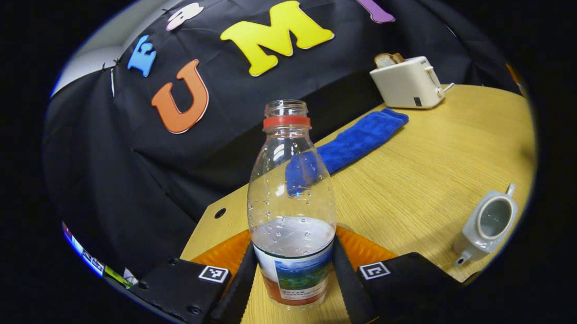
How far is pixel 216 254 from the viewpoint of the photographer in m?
0.09

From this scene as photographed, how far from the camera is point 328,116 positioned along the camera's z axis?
50.6 centimetres

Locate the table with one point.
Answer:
(421,166)

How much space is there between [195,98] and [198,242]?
1.789 feet

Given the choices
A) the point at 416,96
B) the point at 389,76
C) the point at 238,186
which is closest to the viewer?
the point at 416,96

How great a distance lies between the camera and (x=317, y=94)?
0.47 metres

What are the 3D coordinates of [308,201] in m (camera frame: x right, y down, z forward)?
(0.011, 0.025, 0.089)

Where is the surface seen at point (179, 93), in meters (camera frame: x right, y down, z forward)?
(-0.430, -0.298, 0.487)

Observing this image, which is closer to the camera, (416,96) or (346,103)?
(416,96)

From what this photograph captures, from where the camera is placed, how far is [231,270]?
71 mm

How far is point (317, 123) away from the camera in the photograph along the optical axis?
0.51m

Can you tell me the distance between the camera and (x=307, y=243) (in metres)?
0.09

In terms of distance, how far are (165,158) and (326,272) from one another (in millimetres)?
734

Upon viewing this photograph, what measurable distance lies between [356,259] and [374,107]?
575mm

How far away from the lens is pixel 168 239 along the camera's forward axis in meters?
0.50

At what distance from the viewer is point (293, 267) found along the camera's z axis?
84mm

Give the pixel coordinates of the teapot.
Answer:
(484, 225)

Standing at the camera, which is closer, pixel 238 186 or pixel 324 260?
pixel 324 260

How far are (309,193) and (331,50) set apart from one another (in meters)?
0.55

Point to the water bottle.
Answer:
(290,197)
